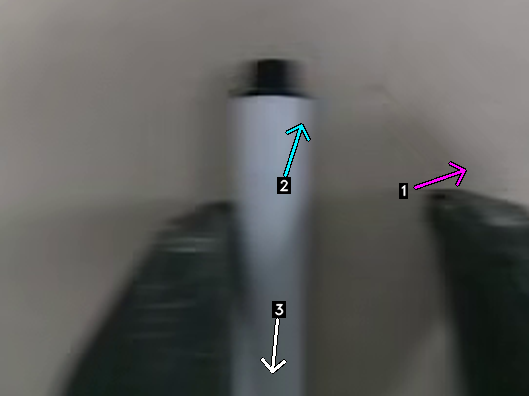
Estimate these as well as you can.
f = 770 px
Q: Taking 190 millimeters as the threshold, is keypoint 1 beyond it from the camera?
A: No.
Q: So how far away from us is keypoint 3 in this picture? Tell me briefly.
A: 105 millimeters, roughly.
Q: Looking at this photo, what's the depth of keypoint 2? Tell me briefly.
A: 103 millimeters.
